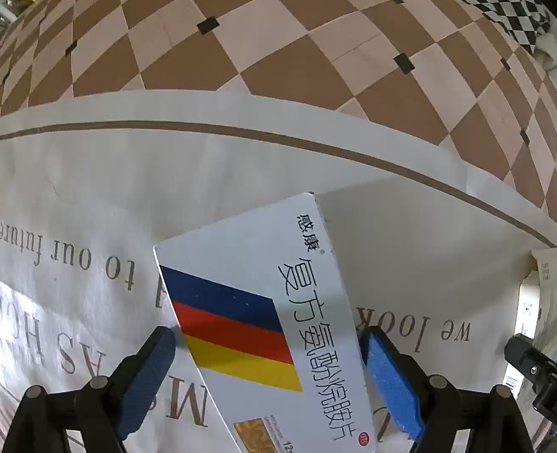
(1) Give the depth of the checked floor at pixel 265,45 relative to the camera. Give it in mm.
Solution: ~130 millimetres.
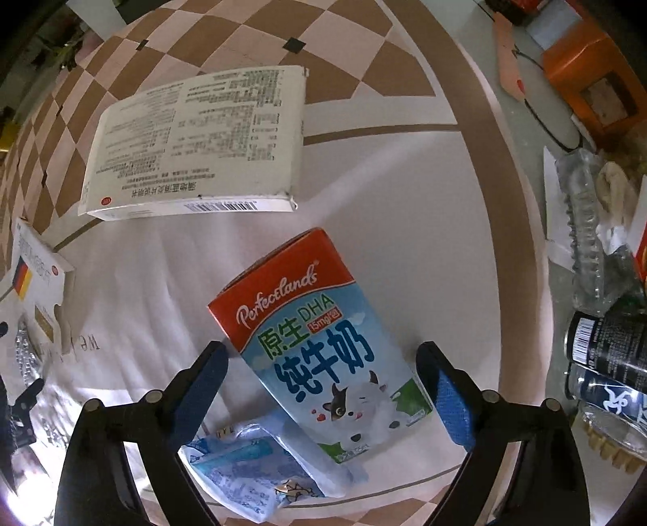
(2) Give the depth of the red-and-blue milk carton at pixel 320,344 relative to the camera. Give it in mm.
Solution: ~104 millimetres.
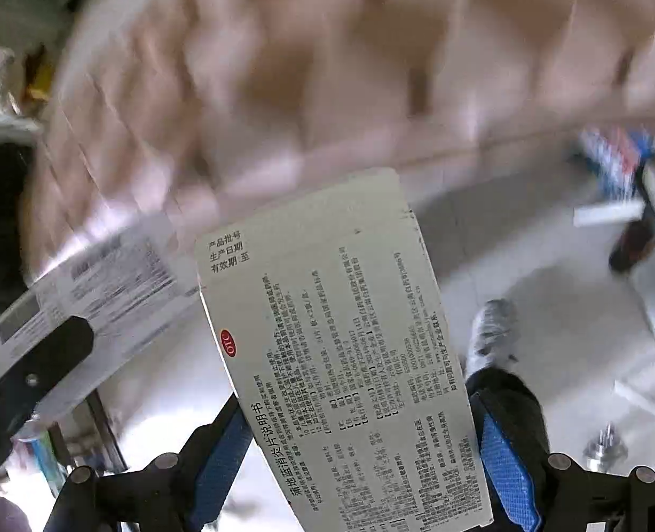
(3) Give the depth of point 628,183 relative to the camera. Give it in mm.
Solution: ~491 millimetres.
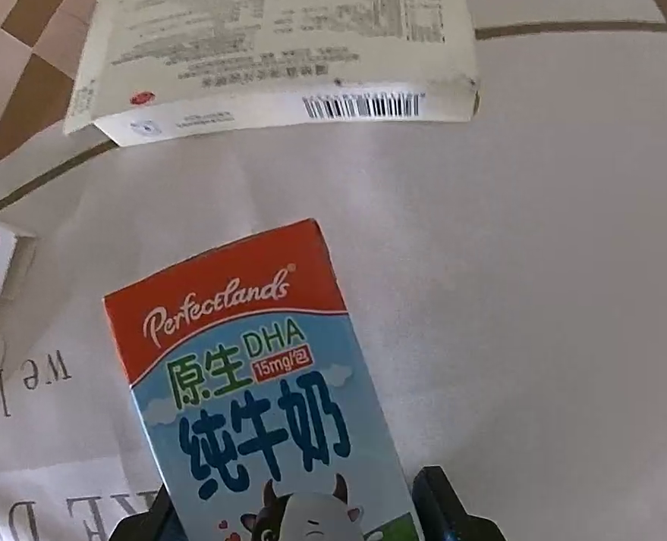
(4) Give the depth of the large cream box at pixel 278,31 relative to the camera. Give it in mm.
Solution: ~163 millimetres.
